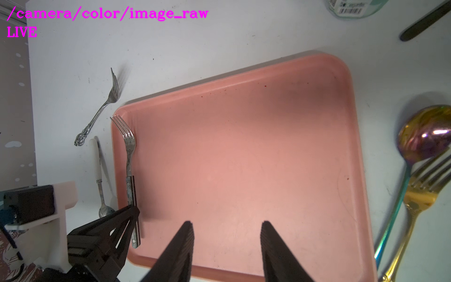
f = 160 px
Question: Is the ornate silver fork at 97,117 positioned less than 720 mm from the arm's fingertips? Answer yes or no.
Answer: Yes

